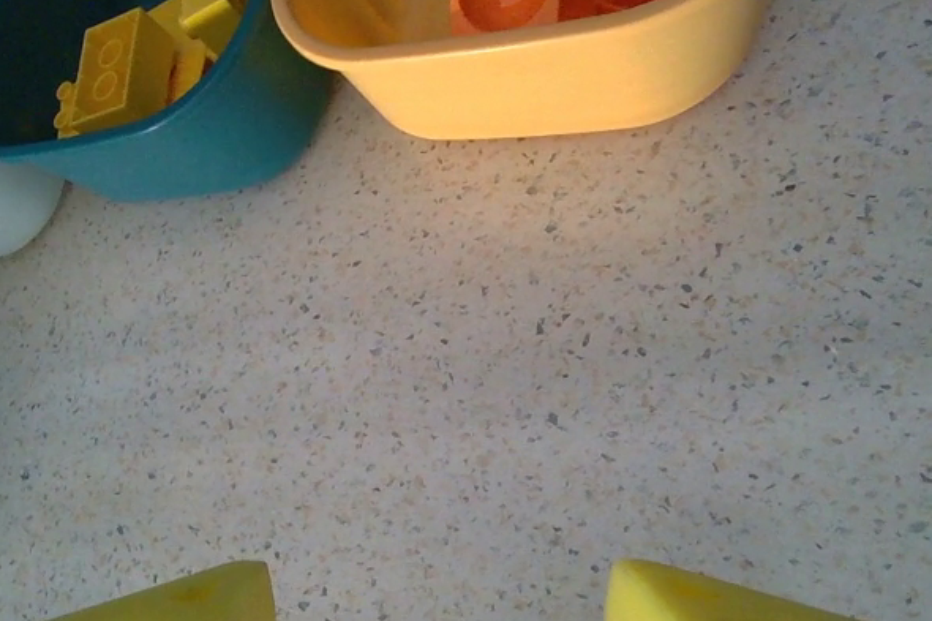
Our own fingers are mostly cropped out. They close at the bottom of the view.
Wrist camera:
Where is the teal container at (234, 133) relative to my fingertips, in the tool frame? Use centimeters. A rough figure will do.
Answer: Move the gripper 8 centimeters left, 5 centimeters up and 18 centimeters forward.
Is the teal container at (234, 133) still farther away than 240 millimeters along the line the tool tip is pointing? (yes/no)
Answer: no
